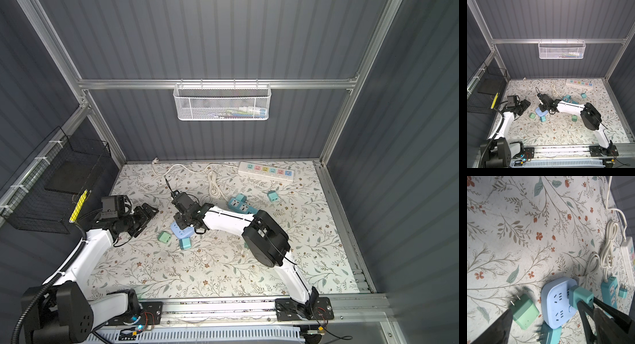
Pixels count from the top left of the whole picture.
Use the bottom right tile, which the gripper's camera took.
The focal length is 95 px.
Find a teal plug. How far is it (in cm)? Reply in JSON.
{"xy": [580, 296], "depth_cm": 18.7}
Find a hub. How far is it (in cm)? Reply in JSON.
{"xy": [556, 303], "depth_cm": 21.0}
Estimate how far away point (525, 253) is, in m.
0.19
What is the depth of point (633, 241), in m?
0.58
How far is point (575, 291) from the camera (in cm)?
19.5
